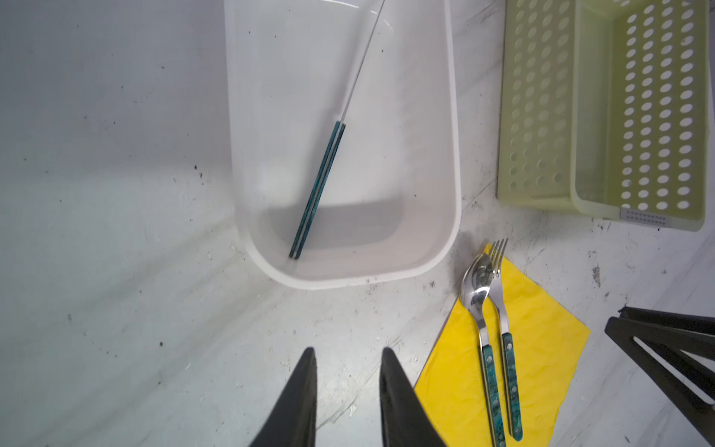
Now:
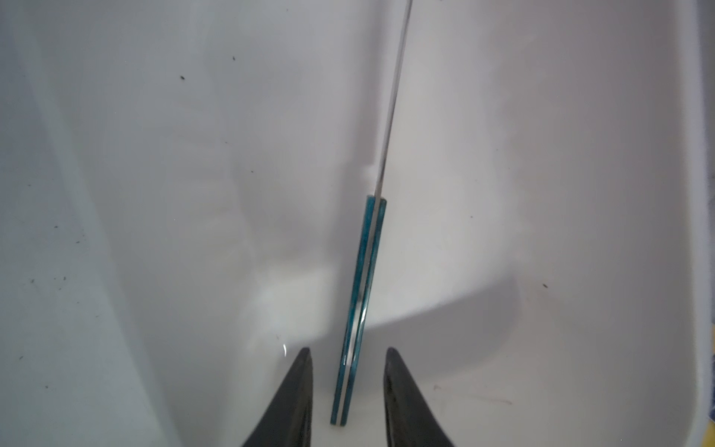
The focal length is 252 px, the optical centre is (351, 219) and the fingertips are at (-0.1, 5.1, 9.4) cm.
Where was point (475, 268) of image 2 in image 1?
[383, 186]
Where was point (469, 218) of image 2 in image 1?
[383, 157]
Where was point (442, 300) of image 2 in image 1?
[364, 200]
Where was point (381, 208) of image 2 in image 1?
[342, 128]
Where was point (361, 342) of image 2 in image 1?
[317, 206]
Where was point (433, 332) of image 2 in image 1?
[356, 217]
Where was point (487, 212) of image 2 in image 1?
[392, 156]
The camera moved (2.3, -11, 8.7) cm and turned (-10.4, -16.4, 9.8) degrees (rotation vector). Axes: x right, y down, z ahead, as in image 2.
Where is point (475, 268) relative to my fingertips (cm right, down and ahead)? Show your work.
Match in image 1: (383, 186)
Lens distortion: small
With the camera's turn undone = (383, 186) rotated by (10.4, 16.4, -9.8) degrees = (453, 120)
Disparity in y = 120 - 268 = -148 px
Pixels from centre = 120 - 219 = -99 px
Depth = (focal length * move down - pixels from centre * move ahead) / disparity = (252 * (-11) - (-99) * 8.7) / (-148) = (-2772 - (-861.3)) / (-148) = -1910.7 / (-148) = 12.9 cm
Right of the camera: about 6.4 cm
Down from the camera: about 2.3 cm
Offset = (right, down, depth) - fingertips = (6.4, 2.3, 12.9) - (-0.1, 5.1, 9.4) = (6.5, -2.8, 3.5) cm
Would the fingertips close on that exact spot? no
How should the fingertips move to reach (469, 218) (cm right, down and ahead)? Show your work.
Match in image 1: (383, 157)
Lens distortion: small
With the camera's turn undone = (383, 157) rotated by (10.4, 16.4, -9.8) degrees = (449, 86)
Disparity in y = 86 - 218 = -132 px
Pixels from centre = 86 - 219 = -133 px
Depth = (focal length * move down - pixels from centre * move ahead) / disparity = (252 * (-11) - (-133) * 8.7) / (-132) = (-2772 - (-1157.1)) / (-132) = -1614.9 / (-132) = 12.2 cm
Right of the camera = (x - centre x) * depth / focal length = (469 - 351) * 12.2 / 252 = 5.7 cm
Down from the camera = (y - centre y) * depth / focal length = (218 - 219) * 12.2 / 252 = 0.0 cm
Offset = (right, down, depth) - fingertips = (5.7, 0.0, 12.2) - (-0.1, 5.1, 9.4) = (5.8, -5.1, 2.8) cm
Would the fingertips close on that exact spot? no
